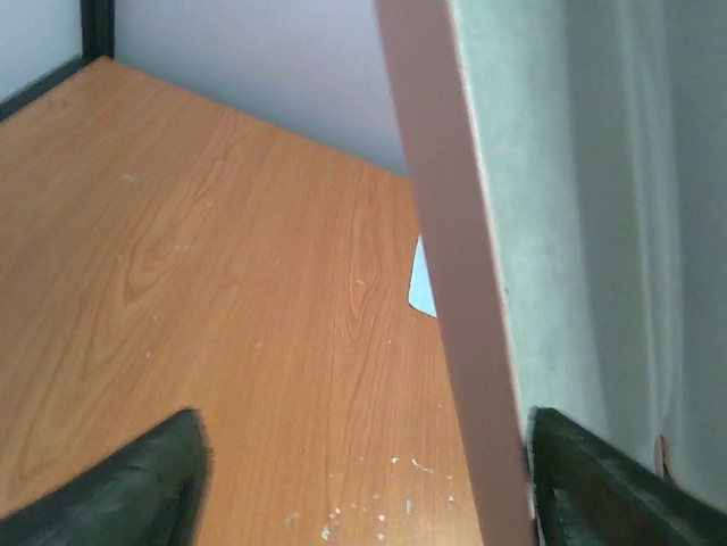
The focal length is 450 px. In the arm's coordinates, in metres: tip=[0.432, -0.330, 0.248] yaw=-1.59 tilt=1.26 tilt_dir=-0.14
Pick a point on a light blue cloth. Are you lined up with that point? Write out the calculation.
Light blue cloth: at (420, 289)
Where the gripper would land if lowered straight down: (366, 437)
Offset right in the picture: about 0.150 m
Offset up in the picture: about 0.305 m
Picture right, in the arm's axes = (cos(yaw), sin(yaw)) = (cos(-1.59), sin(-1.59)) = (-0.019, -1.000)
Picture up, in the arm's axes = (-sin(yaw), cos(yaw)) = (1.000, -0.019)
Move = offset right * picture right + offset up * picture up = 0.150 * (-0.019, -1.000) + 0.305 * (1.000, -0.019) = (0.302, -0.156) m
New position = tip + move = (0.432, -0.330) + (0.302, -0.156) = (0.734, -0.486) m
Length of the move = sqrt(0.302^2 + (-0.156)^2) = 0.340 m
Lined up (within 0.02 m)? 0.340 >= 0.02, so no
